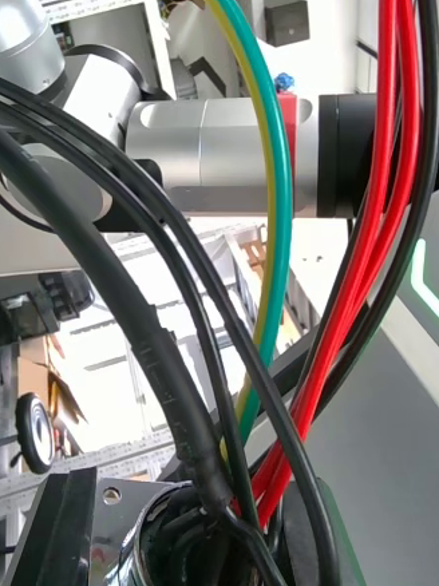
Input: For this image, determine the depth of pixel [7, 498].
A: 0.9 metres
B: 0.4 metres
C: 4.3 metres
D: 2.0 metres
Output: D
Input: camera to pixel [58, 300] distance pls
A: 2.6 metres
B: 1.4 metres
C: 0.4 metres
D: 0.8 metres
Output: A
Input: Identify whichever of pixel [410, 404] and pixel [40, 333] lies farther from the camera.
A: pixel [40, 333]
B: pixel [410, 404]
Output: A
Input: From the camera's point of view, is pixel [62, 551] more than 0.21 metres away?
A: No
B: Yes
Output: A
